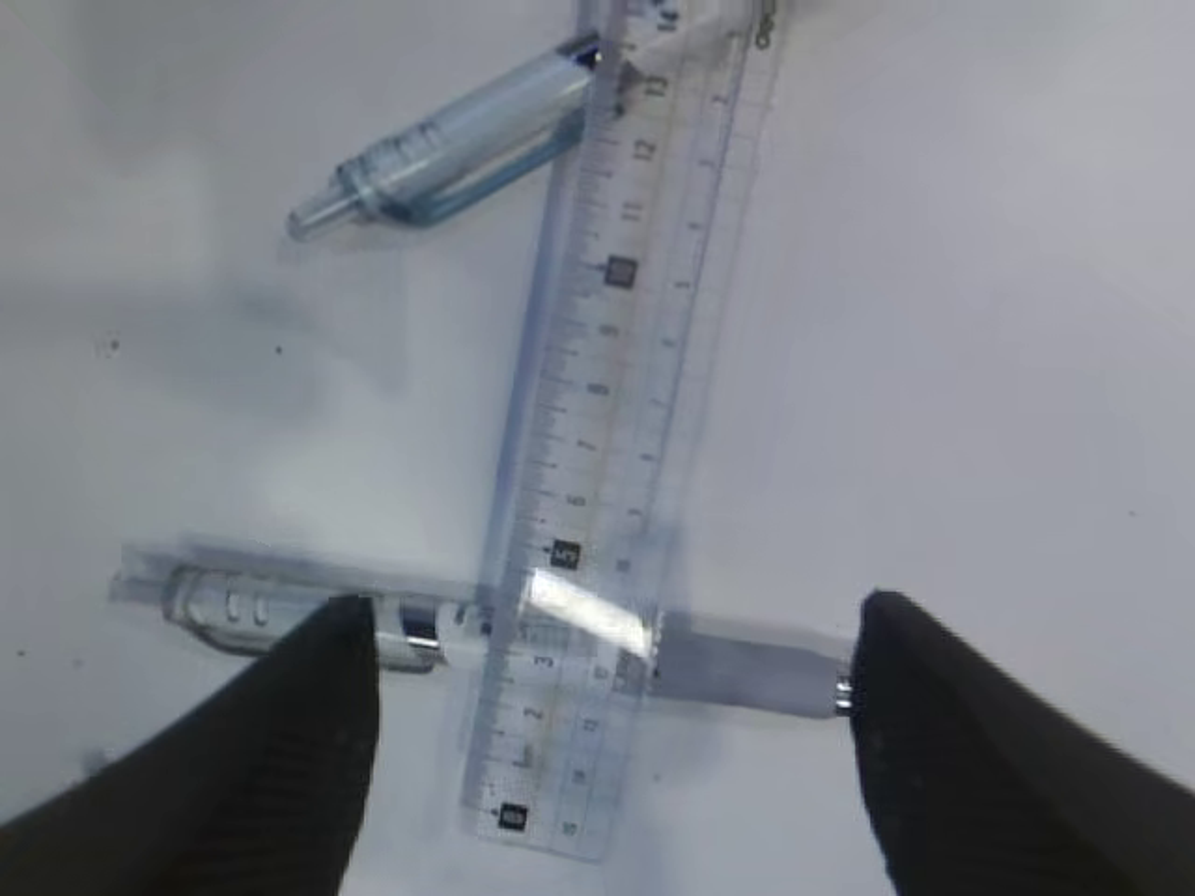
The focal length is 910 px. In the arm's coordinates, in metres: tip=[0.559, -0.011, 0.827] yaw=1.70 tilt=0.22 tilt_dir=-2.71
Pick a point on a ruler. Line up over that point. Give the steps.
Ruler: pixel (648, 200)
Spot straight below the gripper: (628, 560)
Error right in the image ≈ 0.002 m
Error up in the image ≈ 0.061 m
Image right, in the arm's axes = (cos(yaw), sin(yaw)) = (cos(1.70), sin(1.70)) = (-0.129, 0.992)
Image up, in the arm's axes = (-sin(yaw), cos(yaw)) = (-0.992, -0.129)
Move = error right × image right + error up × image up = 0.002 × (-0.129, 0.992) + 0.061 × (-0.992, -0.129) = (-0.061, -0.006) m
New position = tip + move = (0.559, -0.011) + (-0.061, -0.006) = (0.498, -0.017) m
Distance to move = √((-0.061)² + (-0.006)²) = 0.061 m
Lined up before the move (within 0.02 m)? 0.061 ≥ 0.02, so no
